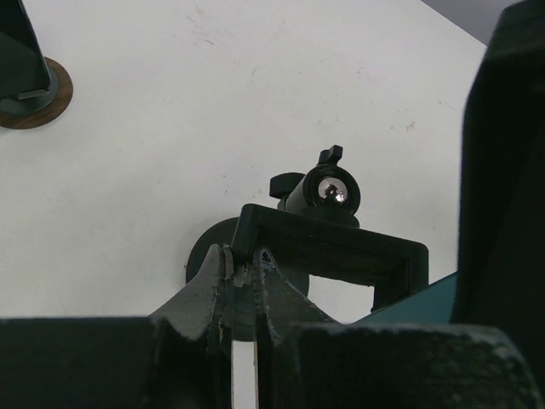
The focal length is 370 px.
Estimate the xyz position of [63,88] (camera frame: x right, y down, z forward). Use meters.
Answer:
(-0.224, -0.124, 0.380)

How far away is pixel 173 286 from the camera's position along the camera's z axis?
32.7 centimetres

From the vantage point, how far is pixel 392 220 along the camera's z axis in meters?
0.395

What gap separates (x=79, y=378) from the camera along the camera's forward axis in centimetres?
3.0

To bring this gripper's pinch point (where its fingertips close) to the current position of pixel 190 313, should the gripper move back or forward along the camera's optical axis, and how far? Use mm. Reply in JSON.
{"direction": "back", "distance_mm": 70}

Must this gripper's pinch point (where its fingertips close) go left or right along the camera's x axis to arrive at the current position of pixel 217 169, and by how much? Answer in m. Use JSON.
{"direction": "left", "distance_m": 0.047}

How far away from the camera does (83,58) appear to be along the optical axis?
15.94 inches

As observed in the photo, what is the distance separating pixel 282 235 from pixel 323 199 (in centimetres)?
3.1

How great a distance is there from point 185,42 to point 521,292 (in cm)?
45.3

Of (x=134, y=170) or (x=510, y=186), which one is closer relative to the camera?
(x=510, y=186)

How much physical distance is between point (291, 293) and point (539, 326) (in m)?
0.051

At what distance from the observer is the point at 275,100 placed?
16.89 inches

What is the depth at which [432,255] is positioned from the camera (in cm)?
38.8

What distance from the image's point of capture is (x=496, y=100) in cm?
7.3

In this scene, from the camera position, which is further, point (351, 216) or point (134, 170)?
point (134, 170)

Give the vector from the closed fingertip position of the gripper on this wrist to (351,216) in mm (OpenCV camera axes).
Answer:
(44, -15, 11)

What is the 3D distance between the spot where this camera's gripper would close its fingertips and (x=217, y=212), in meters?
0.218

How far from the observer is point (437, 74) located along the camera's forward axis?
0.492 m

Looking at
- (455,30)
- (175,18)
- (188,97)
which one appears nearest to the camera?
(188,97)

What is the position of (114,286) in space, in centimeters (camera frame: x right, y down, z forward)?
(-14.0, 7.3, 31.7)

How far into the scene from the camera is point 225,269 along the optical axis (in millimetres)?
114

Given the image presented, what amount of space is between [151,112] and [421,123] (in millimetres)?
316

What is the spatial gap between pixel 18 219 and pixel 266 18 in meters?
0.374

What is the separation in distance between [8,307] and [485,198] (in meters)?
0.354

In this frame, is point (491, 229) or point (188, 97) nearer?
point (491, 229)

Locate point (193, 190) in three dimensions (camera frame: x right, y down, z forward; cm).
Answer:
(-7.9, -1.4, 36.7)

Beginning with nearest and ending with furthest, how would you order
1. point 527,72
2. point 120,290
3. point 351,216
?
point 527,72 < point 351,216 < point 120,290
